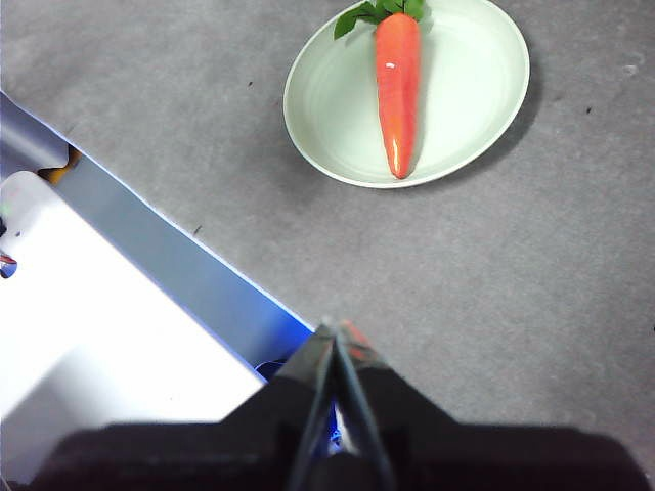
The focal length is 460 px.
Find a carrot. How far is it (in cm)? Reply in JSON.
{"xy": [396, 17], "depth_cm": 37.9}
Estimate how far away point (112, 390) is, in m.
0.372
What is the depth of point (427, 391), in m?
0.307
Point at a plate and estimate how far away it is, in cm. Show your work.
Location: (474, 50)
Opposite edges: (283, 112), (528, 77)
Span in pixels = sqrt((528 - 283)^2 + (112 - 77)^2) = 247 px
True span: about 19.7 cm
Distance = focal length * true span / span in pixels = 460 * 19.7 / 247 = 36.7 cm
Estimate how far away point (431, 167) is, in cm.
36.1
